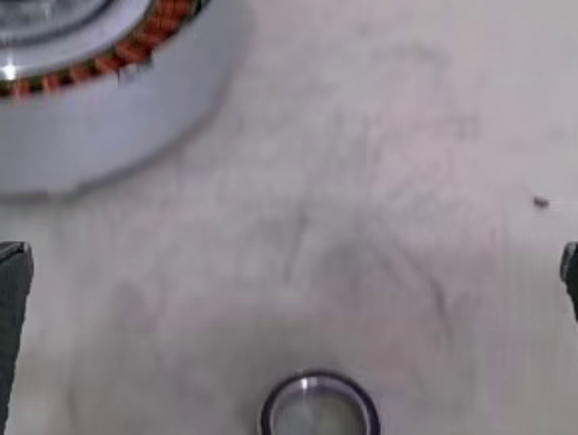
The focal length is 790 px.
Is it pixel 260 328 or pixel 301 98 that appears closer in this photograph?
pixel 260 328

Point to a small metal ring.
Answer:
(319,430)

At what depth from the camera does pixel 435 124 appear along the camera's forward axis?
0.178m

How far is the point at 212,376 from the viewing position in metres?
0.137

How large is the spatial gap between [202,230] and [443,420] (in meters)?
0.057

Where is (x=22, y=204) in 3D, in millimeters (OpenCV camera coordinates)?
(-55, -3, 158)

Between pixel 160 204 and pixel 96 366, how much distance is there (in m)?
0.038

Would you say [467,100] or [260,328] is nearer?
[260,328]

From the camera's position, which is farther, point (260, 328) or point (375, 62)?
point (375, 62)

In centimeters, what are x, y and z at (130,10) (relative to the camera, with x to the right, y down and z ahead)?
(-3.3, -4.3, 16.2)

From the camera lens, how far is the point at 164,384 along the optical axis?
0.135 m

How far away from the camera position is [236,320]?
0.144 m

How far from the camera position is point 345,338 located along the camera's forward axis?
143 mm

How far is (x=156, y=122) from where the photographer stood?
6.10 inches

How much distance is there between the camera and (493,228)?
0.160 meters

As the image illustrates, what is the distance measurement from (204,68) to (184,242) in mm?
37

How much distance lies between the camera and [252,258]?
15.3 cm

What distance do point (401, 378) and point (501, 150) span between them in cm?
6.1
